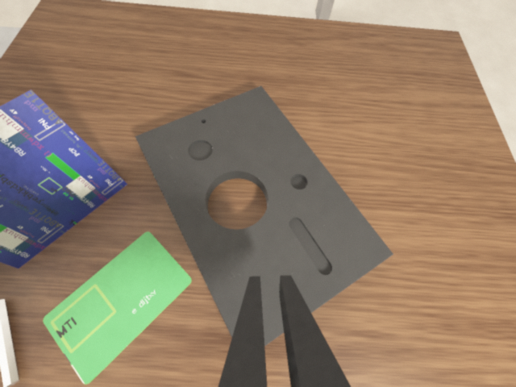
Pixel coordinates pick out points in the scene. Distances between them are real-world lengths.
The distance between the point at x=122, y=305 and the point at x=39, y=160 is 11.0 centimeters.
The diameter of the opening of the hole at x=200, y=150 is 2.1 centimeters.
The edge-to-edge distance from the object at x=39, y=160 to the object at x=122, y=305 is 4.3 centimeters.
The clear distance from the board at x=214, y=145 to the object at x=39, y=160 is 2.4 centimeters.
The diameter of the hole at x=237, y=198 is 5.0 centimeters.
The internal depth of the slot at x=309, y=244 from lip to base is 0.4 centimeters.
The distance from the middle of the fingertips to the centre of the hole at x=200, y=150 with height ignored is 12.2 centimeters.
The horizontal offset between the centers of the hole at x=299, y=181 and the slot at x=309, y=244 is 5.2 centimeters.
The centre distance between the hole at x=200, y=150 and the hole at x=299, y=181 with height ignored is 8.8 centimeters.
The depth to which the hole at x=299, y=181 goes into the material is 0.5 centimeters.
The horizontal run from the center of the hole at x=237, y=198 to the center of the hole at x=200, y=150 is 5.5 centimeters.
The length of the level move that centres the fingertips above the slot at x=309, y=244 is 4.4 centimeters.
